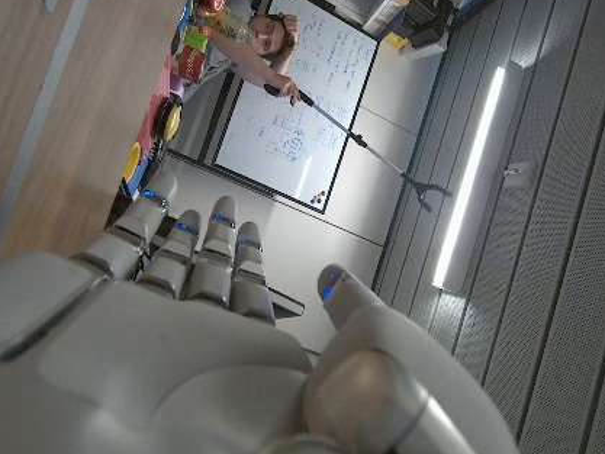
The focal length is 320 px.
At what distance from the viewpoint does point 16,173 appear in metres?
0.21

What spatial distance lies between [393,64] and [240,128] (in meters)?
1.40

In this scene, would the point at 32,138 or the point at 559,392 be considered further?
the point at 559,392

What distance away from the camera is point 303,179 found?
2.11 m

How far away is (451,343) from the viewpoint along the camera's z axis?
1.77 meters

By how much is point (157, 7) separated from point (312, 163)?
5.834ft

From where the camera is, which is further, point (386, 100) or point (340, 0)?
point (386, 100)

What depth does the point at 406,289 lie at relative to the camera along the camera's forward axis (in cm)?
220.4

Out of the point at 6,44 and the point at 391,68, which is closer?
the point at 6,44

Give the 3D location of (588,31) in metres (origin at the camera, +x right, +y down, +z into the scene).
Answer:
(1.340, -0.859, 1.668)

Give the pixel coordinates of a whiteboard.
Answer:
(285, 109)

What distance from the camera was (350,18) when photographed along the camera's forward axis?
2236mm

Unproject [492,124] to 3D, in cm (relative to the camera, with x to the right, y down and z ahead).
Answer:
(101.3, -51.6, 185.0)

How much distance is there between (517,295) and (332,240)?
1177 mm

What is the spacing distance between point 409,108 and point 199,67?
227.7 centimetres

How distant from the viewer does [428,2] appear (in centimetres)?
210.4

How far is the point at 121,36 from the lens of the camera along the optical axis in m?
0.30

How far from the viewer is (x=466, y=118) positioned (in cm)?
223.9
